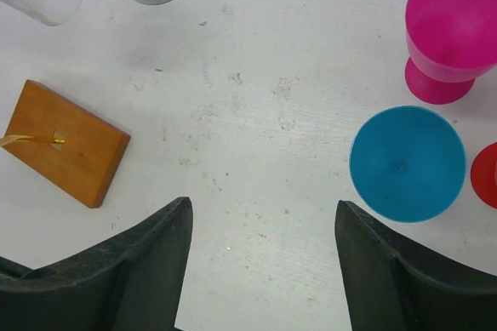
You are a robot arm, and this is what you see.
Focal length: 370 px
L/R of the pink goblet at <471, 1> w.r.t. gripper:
Right
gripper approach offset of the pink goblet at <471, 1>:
7 in
